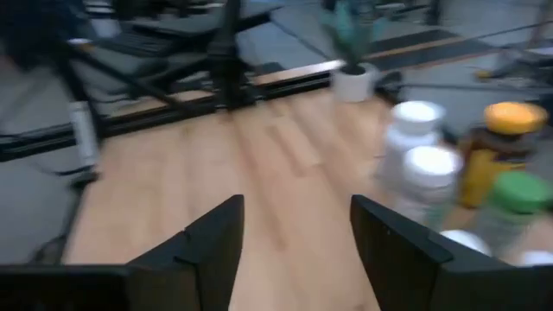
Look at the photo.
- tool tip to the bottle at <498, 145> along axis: 21.7 cm
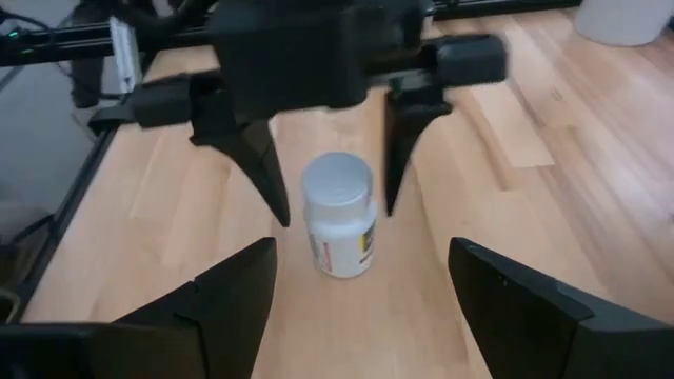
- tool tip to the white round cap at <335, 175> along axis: 10.2 cm
